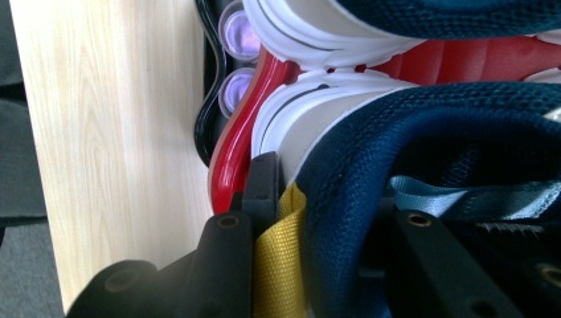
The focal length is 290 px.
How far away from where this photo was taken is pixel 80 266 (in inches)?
17.53

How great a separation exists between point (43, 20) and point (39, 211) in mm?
329

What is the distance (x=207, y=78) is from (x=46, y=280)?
1121mm

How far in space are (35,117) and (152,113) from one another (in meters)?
0.15

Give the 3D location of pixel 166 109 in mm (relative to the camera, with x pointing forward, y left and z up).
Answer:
(431, 171, 74)

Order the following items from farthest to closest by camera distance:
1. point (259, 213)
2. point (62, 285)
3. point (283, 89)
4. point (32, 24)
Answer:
1. point (62, 285)
2. point (32, 24)
3. point (283, 89)
4. point (259, 213)

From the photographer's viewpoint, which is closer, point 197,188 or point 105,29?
point 105,29

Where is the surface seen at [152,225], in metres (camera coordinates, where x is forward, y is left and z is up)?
(0.464, 0.206, -0.109)

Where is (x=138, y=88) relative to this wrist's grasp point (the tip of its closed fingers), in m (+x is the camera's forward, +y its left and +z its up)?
(0.301, 0.213, 0.108)

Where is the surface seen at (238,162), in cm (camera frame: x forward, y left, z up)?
(16.2, 2.3, -0.2)

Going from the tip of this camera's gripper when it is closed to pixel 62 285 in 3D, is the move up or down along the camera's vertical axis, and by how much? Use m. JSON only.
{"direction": "down", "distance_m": 0.191}

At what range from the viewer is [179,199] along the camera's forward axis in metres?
0.47

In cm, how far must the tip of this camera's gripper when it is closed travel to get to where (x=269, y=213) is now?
3.5

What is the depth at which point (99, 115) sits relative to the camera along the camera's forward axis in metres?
0.41

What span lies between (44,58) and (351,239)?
46.9 cm

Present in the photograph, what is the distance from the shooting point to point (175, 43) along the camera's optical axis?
0.41m

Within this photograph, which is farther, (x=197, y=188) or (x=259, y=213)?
(x=197, y=188)

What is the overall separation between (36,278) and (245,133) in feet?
4.31

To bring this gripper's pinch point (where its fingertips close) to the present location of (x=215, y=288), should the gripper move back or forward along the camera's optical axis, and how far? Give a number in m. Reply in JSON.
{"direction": "back", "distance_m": 0.060}

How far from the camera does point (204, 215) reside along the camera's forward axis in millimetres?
486

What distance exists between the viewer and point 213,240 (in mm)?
66

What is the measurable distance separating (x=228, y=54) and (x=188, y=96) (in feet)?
0.46

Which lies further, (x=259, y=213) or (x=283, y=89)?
(x=283, y=89)

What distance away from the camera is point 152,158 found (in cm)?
44.1

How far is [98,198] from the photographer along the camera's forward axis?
0.43m

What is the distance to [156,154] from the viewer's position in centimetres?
44.1

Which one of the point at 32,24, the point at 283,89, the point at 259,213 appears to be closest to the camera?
the point at 259,213
